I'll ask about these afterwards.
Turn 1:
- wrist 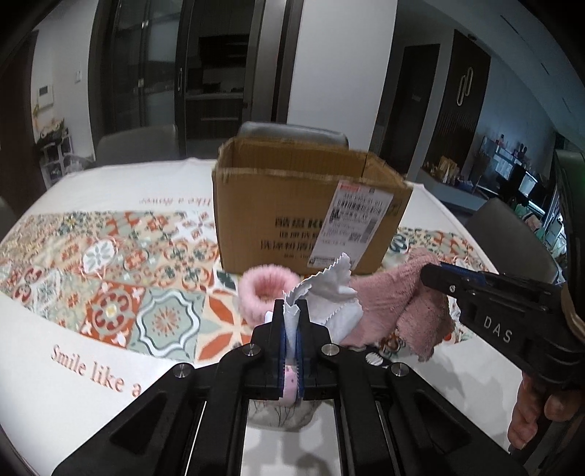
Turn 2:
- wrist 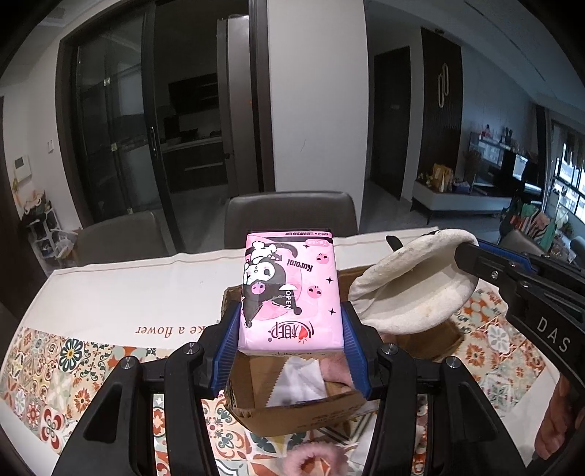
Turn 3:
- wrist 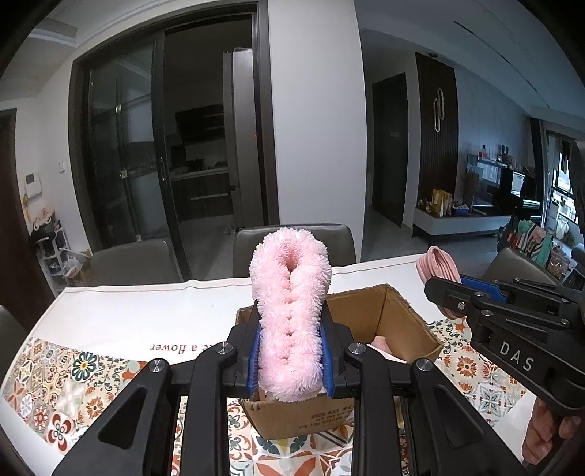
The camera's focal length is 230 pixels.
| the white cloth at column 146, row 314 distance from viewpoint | 48.0 centimeters |
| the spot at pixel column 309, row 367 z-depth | 7.9 centimeters |
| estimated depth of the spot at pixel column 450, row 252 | 200.5 centimeters |
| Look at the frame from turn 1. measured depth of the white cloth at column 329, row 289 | 12.9 centimeters |
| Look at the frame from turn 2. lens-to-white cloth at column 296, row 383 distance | 27.2 centimeters |
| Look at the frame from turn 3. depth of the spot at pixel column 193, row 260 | 216.0 centimeters |
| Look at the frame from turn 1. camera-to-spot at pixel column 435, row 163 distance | 212.6 centimeters |
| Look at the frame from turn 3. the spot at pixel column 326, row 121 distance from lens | 117.5 centimeters |
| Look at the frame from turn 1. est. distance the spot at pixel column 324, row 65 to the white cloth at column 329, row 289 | 143.1 centimeters |
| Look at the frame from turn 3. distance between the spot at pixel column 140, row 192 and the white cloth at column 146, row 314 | 122.2 centimeters |
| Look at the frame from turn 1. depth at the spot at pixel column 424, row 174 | 210.0 centimeters |
